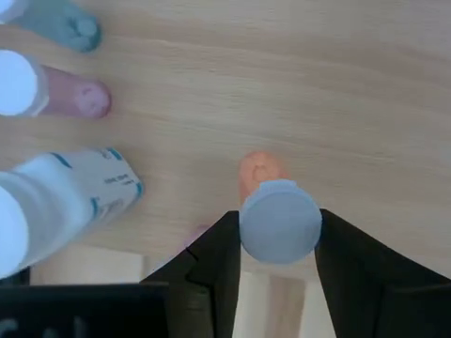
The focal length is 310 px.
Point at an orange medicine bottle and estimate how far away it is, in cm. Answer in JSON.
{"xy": [259, 170], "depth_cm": 14.9}
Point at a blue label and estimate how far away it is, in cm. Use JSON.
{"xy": [95, 206], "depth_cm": 13.6}
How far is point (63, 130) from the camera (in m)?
0.187
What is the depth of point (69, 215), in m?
0.125
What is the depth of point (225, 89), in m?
0.176
